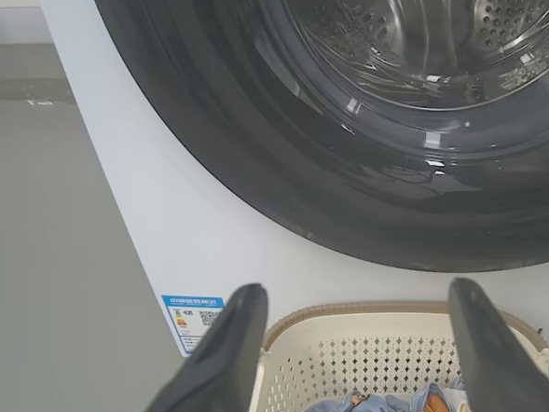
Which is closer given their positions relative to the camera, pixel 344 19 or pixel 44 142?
pixel 344 19

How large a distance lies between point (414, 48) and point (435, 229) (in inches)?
5.83

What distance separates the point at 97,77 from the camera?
38.0 cm

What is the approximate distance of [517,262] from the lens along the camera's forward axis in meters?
0.360

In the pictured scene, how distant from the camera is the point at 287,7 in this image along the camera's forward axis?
1.103ft

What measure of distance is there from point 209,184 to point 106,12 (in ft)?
0.507

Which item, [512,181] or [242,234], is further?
[242,234]

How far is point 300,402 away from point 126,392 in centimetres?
21.2

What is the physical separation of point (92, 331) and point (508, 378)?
663 millimetres

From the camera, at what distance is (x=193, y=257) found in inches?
19.16

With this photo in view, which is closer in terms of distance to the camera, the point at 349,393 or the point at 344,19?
the point at 344,19

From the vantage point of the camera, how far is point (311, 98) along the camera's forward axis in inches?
14.22

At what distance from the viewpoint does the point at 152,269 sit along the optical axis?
0.514m

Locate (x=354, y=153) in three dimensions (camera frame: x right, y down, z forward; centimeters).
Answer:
(6.2, -4.1, 36.5)

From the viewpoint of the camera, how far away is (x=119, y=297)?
705mm

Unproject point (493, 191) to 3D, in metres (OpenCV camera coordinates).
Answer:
(0.169, -0.011, 0.340)

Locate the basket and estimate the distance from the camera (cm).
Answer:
[371,354], 50.1 cm

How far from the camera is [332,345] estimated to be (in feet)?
1.643
